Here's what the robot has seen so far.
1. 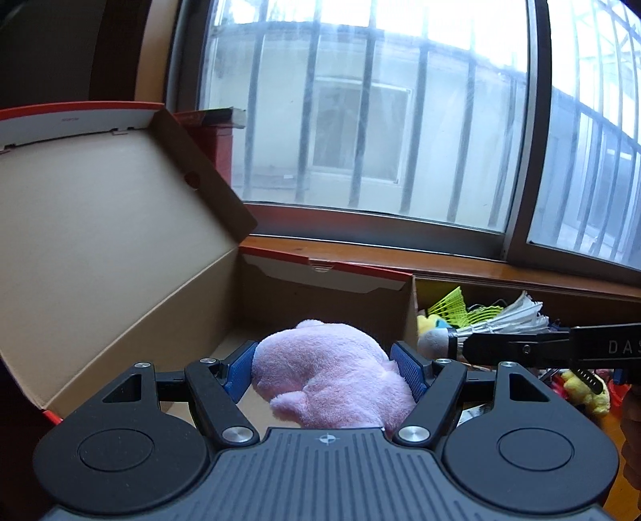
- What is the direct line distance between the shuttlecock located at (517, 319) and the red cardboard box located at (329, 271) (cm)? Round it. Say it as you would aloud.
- twenty-five centimetres
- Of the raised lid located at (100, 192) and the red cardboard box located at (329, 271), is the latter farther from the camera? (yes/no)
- yes
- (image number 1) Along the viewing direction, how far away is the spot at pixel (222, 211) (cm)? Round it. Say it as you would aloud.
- thirty-nine centimetres
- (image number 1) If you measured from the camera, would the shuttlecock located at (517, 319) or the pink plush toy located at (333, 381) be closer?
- the pink plush toy
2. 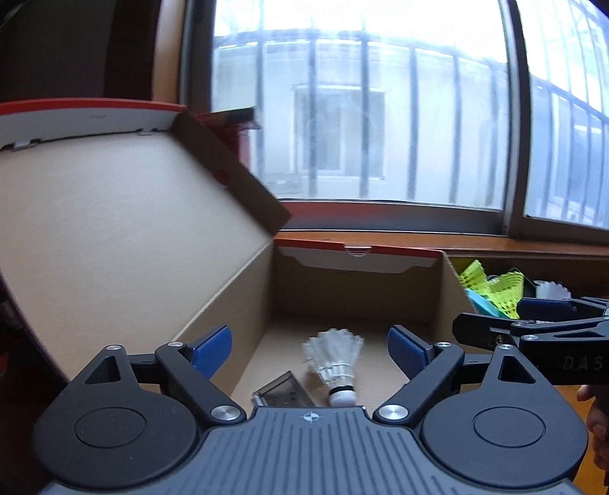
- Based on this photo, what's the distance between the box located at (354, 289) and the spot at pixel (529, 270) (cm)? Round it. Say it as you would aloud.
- thirty-seven centimetres
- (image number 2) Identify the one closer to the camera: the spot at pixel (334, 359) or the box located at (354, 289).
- the spot at pixel (334, 359)
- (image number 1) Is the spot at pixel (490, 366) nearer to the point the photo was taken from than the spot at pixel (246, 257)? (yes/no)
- yes
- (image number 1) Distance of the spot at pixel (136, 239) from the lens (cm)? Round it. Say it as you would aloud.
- twenty-six centimetres
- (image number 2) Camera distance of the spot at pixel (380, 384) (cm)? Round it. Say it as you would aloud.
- thirty centimetres
